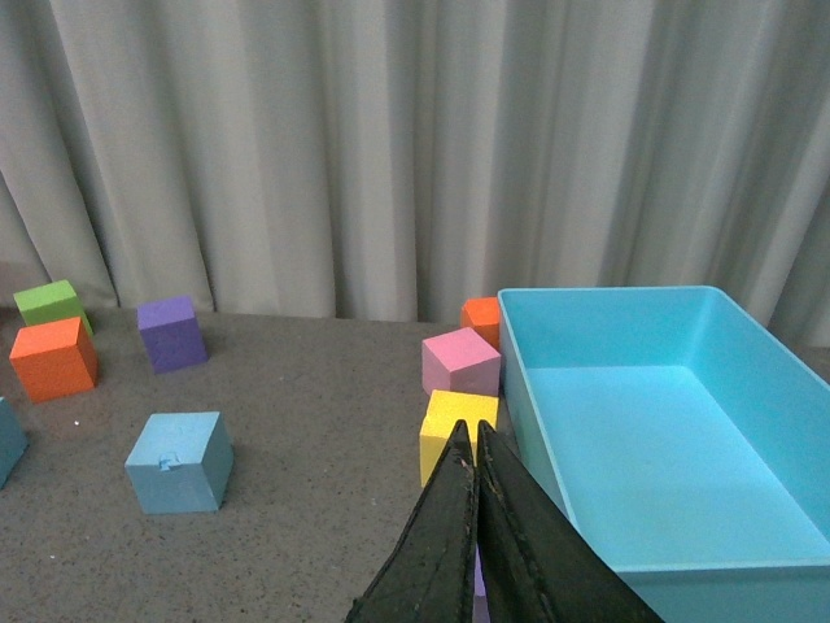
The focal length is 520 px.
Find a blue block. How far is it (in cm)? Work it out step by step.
Location: (179, 461)
Edges: (125, 464), (232, 461)
Apparent size = √((232 - 125)² + (464 - 461)²) = 107 px
Physical size ≈ 8.7 cm
Depth = focal length × physical size / apparent size = 520 × 8.7 / 107 = 42.3 cm
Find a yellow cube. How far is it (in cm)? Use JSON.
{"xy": [448, 408], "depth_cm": 43.7}
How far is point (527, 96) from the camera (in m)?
0.585
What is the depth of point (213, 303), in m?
0.726
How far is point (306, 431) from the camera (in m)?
0.505
